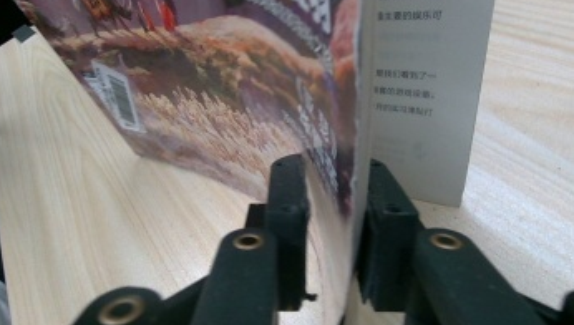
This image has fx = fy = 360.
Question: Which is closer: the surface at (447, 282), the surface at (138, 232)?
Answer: The closer one is the surface at (447, 282).

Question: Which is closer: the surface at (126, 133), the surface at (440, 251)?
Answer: The closer one is the surface at (440, 251).

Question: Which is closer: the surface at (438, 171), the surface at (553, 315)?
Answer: The closer one is the surface at (553, 315).

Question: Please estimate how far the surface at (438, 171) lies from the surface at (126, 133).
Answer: 172mm

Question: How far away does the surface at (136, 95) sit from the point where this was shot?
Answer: Depth: 167mm.

